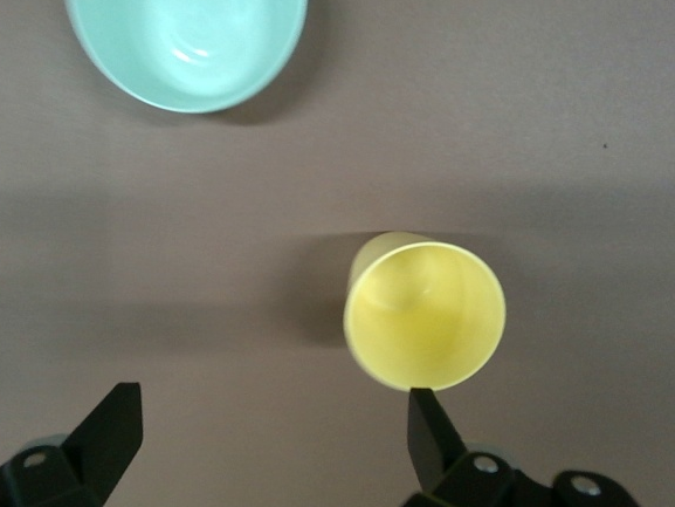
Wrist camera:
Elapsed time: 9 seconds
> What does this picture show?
A yellow cup and part of a light teal bowl sit on a plain greyish-beige surface, with two black gripper fingers at the bottom of the view.
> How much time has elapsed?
9 seconds have elapsed.
> nearest to the jaws — the cup at (426,314) or the bowl at (187,25)? Reply in plain English.
Closer one's the cup.
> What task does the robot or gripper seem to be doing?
It seems to be reaching for one of the pieces of tableware, perhaps to pick it up.
